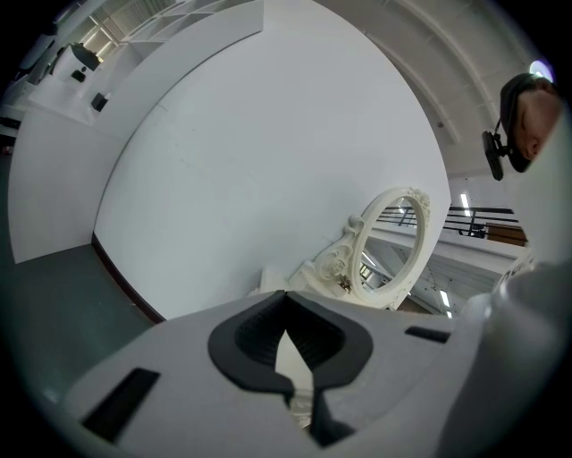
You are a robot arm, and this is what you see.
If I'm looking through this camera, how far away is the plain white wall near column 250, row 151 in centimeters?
50.1

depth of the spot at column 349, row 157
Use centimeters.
55.4

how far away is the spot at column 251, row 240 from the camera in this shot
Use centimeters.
54.2

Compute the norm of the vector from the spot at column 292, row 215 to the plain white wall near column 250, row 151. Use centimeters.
31.7

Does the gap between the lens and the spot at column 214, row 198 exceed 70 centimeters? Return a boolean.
False

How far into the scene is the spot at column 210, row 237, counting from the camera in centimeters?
51.8

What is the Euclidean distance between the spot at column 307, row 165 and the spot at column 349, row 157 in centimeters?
21.1

